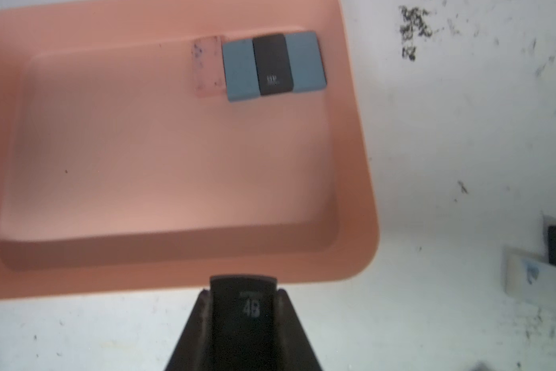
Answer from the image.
If the robot grabbed at the view's centre and missed the salmon-pink storage box near (108, 181), which way should the next attempt move, left or right?
Answer:
left
If the salmon-pink storage box near (108, 181) must leave the photo by the nearest side, which way does it travel, left or right?
Answer:
left
